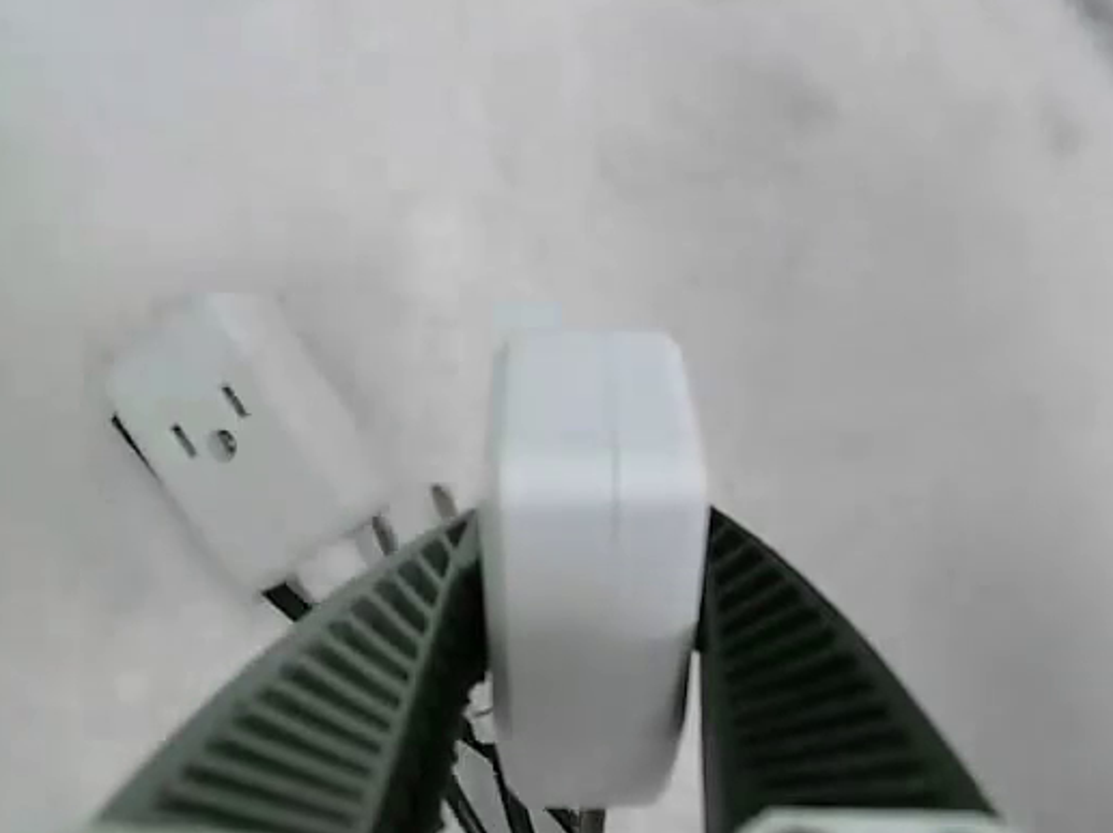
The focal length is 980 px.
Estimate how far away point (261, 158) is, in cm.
16.2
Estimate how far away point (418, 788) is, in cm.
9.0
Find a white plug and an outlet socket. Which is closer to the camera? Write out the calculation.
White plug: at (597, 470), depth ~ 10.4 cm
Outlet socket: at (216, 427), depth ~ 16.9 cm
Depths: 10.4 < 16.9
Closer: white plug
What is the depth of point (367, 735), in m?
0.089
